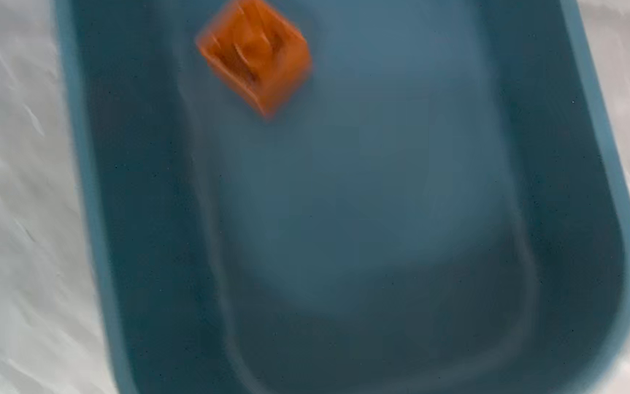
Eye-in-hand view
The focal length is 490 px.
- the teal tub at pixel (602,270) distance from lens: 14.5 centimeters.
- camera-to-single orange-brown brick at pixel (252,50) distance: 22.8 centimeters.
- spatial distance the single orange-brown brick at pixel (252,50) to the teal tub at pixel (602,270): 16.3 centimeters.
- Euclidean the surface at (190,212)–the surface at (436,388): 12.4 centimeters.
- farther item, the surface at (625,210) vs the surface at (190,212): The surface at (190,212).
